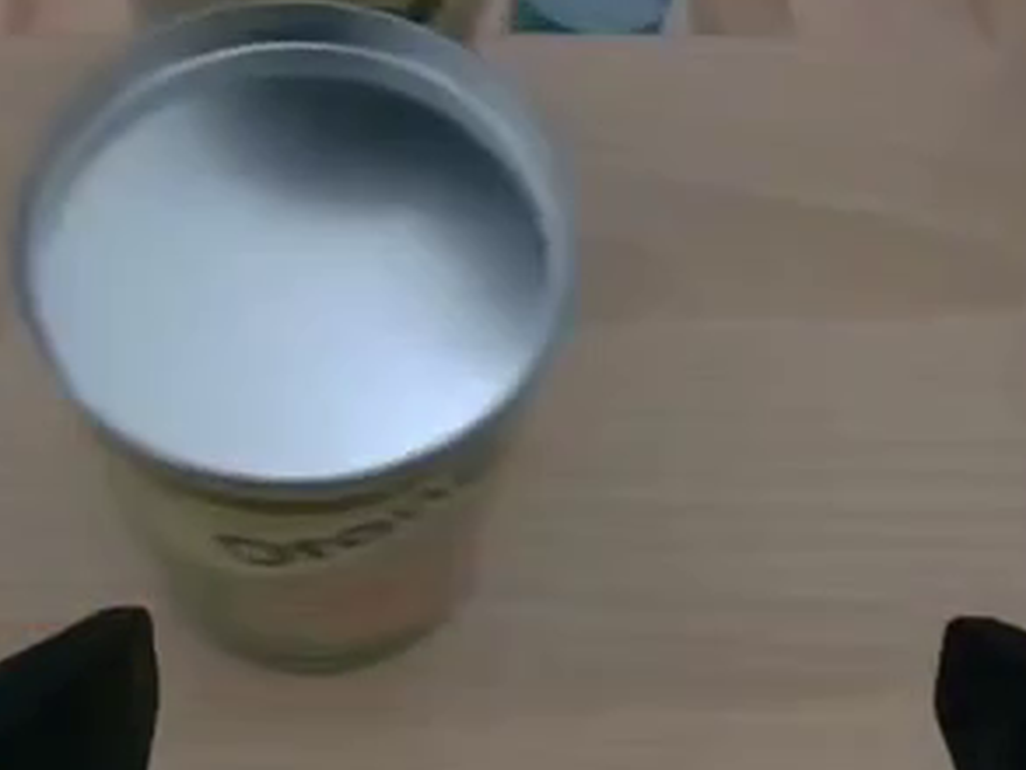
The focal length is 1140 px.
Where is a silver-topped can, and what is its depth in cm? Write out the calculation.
Position in the image: (288, 281)
Edge pixels: (20, 221), (520, 413)
Size in pixels = sqrt((520 - 20)^2 + (413 - 221)^2) = 536 px
Physical size: about 6.3 cm
Depth = focal length * physical size / size in pixels = 1140 * 6.3 / 536 = 13.4 cm
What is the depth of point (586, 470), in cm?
23.6
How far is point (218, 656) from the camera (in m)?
0.21
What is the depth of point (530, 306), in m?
0.14
